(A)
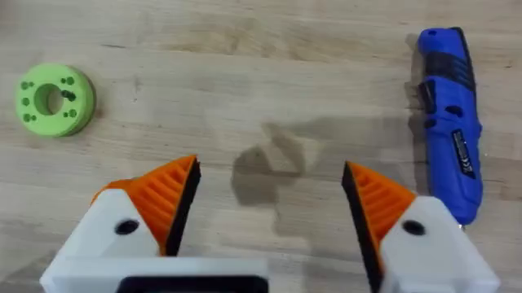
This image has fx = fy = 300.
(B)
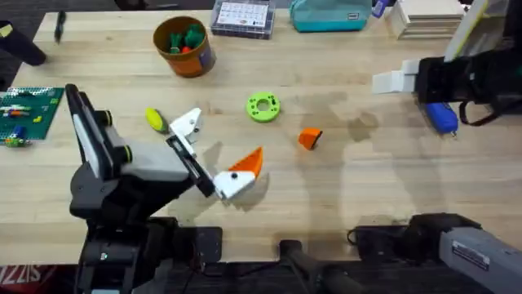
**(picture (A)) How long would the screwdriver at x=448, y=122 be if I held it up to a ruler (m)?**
I'd guess 0.20 m.

